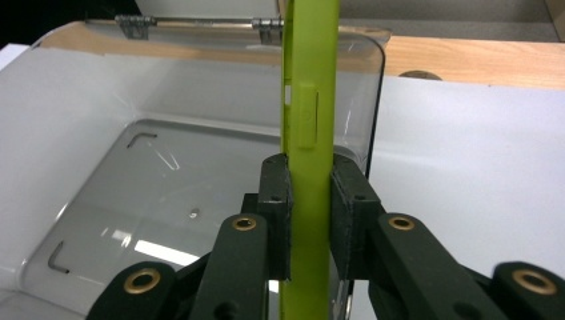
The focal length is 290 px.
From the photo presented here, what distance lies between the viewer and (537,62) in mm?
285

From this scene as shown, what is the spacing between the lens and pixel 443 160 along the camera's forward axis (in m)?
0.215

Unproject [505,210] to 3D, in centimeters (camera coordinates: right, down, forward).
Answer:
(14.7, 3.2, 18.8)

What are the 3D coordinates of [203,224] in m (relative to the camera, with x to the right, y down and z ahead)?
(-0.057, 0.047, 0.210)

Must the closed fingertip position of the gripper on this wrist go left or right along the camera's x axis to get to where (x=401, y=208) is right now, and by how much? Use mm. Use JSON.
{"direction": "right", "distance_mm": 74}

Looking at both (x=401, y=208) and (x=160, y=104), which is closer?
(x=401, y=208)

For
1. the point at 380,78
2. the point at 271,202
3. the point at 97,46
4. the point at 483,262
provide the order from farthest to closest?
the point at 97,46, the point at 483,262, the point at 380,78, the point at 271,202

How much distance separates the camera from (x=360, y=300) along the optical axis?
169mm

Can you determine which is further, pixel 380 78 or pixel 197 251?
pixel 197 251

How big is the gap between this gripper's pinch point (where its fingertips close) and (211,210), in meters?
0.124

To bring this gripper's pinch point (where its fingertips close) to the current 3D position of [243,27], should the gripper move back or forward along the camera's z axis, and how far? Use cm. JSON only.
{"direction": "forward", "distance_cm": 6.2}

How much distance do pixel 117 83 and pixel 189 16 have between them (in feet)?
4.655

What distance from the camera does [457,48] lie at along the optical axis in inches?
12.29

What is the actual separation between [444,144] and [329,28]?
0.177 m

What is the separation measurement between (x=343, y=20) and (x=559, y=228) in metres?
1.453

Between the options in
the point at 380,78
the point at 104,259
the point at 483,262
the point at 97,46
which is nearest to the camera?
the point at 380,78

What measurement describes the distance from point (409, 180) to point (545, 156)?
0.098 m

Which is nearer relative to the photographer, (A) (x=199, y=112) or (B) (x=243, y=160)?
(B) (x=243, y=160)

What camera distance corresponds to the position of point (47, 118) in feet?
0.687

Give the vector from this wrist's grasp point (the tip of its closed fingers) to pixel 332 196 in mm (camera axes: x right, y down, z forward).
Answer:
(7, 3, -20)

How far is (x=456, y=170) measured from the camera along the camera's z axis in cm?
20.9

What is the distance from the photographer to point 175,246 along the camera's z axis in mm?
203

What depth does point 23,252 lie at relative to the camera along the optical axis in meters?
0.215

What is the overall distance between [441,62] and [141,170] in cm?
31.6

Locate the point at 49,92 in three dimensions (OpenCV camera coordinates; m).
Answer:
(-0.168, -0.049, 0.208)

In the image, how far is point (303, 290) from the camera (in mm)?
95

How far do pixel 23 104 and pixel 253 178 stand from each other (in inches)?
6.49
